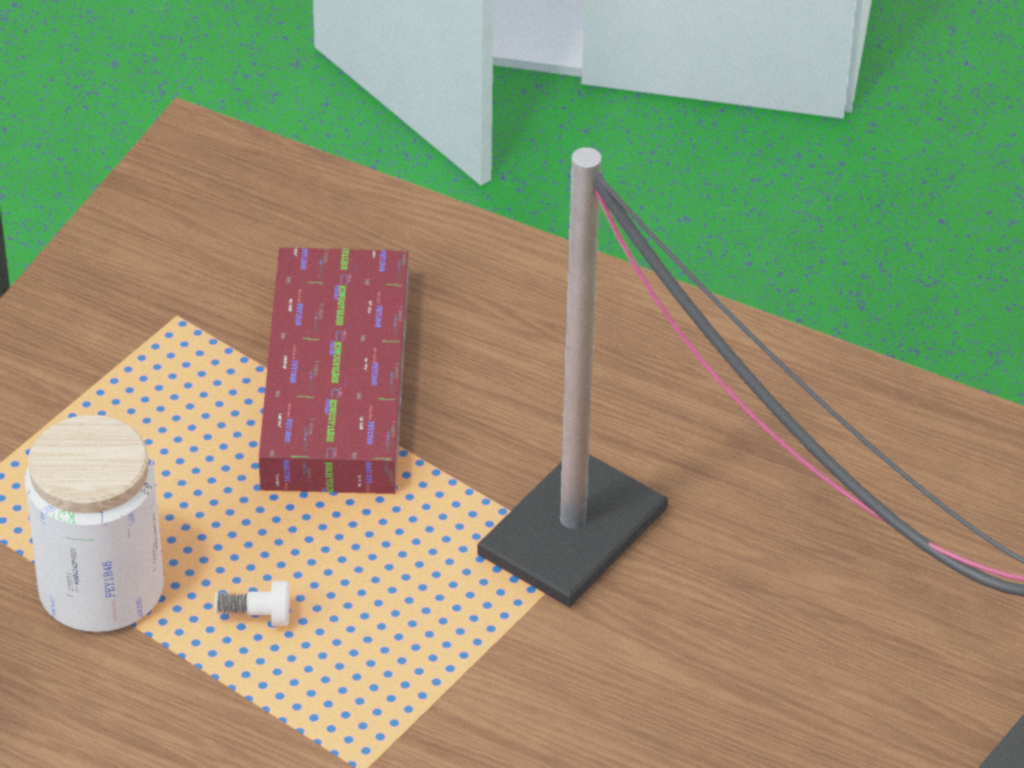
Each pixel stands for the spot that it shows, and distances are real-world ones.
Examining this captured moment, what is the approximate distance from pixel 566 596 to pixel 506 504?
0.105 m

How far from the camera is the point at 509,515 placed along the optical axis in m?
2.573

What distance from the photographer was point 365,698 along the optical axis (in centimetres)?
247.7

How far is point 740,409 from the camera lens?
8.753 ft

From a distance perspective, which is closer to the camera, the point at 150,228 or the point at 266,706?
the point at 266,706

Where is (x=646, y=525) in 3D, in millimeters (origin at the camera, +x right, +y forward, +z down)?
(94, 2579, 99)

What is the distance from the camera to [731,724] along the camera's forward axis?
2466mm

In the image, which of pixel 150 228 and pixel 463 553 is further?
pixel 150 228

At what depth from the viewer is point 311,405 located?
102.92 inches

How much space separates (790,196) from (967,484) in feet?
4.293

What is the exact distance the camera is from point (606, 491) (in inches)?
101.94

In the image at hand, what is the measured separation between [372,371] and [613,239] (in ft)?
4.062

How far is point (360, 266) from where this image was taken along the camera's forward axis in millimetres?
2713

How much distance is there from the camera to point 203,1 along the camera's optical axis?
4.108 meters

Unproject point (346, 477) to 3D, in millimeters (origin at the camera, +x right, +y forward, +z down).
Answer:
(-116, 2593, 66)

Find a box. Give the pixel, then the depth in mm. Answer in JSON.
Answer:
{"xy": [335, 371], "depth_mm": 2638}

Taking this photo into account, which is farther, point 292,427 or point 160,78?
point 160,78

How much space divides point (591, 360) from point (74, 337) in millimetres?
455
